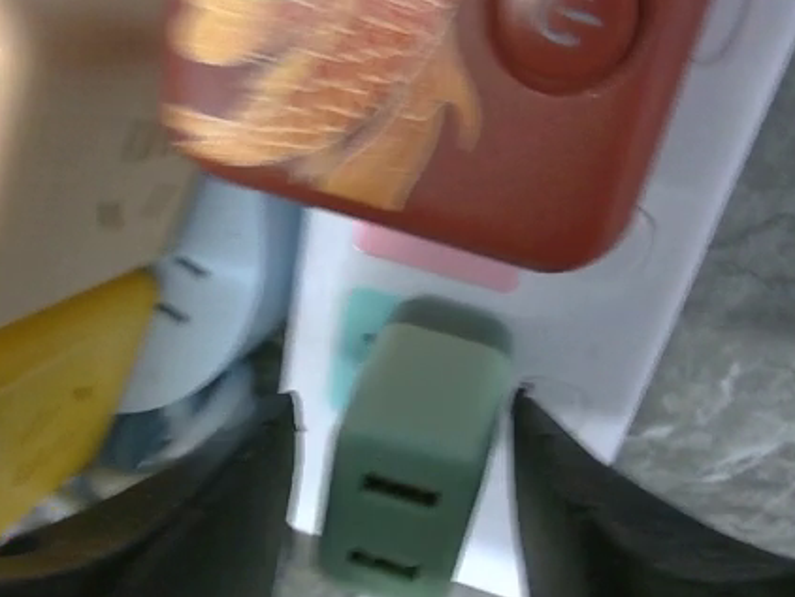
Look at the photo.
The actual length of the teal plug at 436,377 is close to 5.9 cm.
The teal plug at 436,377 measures 2.5 cm across.
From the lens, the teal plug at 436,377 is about 13.2 cm away.
